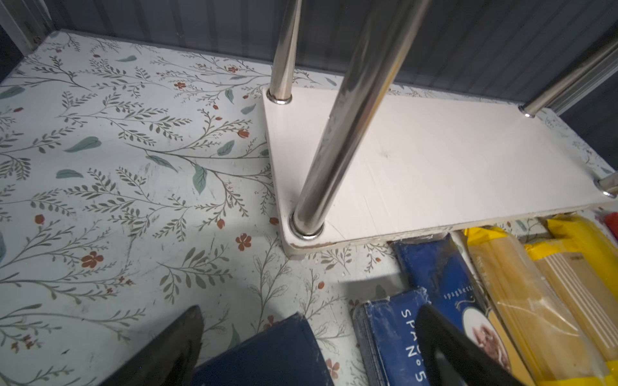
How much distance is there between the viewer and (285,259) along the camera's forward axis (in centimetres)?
22.8

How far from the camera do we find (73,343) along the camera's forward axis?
16.1 centimetres

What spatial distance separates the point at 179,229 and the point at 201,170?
0.073 metres

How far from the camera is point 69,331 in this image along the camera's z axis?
0.537 ft

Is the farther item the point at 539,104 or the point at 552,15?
the point at 552,15

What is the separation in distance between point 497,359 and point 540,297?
0.287 ft

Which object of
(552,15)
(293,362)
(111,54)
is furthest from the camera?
(552,15)

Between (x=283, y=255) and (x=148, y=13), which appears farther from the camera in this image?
(x=148, y=13)

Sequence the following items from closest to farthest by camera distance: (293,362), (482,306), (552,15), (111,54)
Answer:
(293,362), (482,306), (111,54), (552,15)

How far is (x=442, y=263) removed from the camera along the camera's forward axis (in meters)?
0.236

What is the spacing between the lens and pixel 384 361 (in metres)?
0.169

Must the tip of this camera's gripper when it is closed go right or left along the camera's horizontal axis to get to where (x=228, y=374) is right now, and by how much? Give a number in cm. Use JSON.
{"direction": "left", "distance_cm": 4.2}

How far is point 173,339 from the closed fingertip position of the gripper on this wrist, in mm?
50

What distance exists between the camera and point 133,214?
217mm

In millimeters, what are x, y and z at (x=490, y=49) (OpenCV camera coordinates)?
(415, -308, 493)

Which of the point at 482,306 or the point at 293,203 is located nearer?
the point at 293,203

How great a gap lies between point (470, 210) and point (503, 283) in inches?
3.74

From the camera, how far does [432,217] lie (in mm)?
215

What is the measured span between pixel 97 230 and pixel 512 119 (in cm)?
59.4

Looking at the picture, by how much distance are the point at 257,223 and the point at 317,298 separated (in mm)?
96

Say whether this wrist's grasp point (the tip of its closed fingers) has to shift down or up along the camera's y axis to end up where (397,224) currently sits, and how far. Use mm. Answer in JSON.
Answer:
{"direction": "up", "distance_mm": 24}

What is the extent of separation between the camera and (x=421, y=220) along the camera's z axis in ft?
0.690

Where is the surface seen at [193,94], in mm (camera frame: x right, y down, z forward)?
(-173, -139, 323)

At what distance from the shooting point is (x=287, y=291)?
0.695 feet

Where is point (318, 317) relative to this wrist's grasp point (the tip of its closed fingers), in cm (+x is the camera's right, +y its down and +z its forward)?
(1.0, 6.0, 11.2)

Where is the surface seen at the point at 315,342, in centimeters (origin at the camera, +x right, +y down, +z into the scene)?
(0.4, 8.4, 13.1)

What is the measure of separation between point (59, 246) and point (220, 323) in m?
0.156
